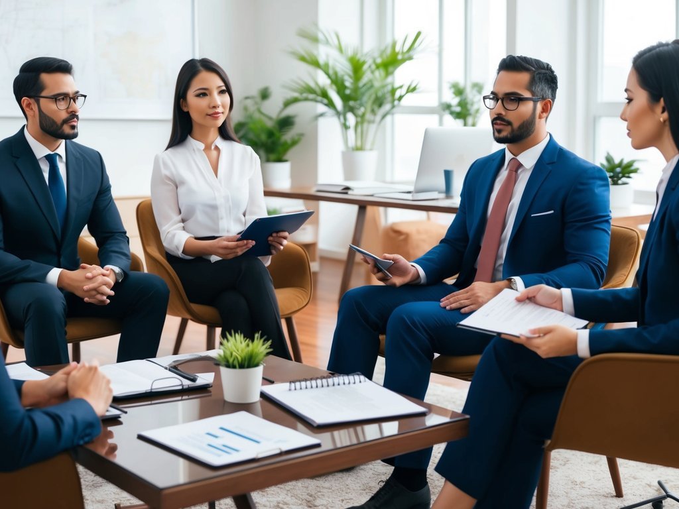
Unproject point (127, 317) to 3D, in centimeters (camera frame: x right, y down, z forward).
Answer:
(-74, 22, 320)

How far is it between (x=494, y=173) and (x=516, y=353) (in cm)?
98

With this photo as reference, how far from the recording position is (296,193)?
5033 mm

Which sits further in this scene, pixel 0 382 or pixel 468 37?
pixel 468 37

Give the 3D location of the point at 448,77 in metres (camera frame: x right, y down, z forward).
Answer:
(0.87, -1.42, 7.22)

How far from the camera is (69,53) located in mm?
6405

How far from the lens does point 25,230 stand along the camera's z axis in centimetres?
313

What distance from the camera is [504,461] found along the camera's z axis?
2.15 metres

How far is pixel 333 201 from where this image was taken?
478 cm

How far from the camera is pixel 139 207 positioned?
357cm

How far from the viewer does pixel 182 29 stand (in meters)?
7.01

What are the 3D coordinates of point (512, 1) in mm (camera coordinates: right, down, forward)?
(1180, -1721, 6142)

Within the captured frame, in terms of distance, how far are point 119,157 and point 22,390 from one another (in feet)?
17.1

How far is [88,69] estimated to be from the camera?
6497mm

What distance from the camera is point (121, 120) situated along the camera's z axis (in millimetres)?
6763

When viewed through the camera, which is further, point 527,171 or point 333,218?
point 333,218

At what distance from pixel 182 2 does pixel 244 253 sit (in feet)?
13.5

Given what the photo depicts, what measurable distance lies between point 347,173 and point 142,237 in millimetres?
3602

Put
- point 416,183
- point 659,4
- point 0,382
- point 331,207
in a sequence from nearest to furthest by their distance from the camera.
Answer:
point 0,382 < point 416,183 < point 659,4 < point 331,207

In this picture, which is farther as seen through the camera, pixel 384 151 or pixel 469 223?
pixel 384 151

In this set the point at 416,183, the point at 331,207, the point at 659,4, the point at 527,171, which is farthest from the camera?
the point at 331,207

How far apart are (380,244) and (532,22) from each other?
191 cm

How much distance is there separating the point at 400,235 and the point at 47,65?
10.9 ft
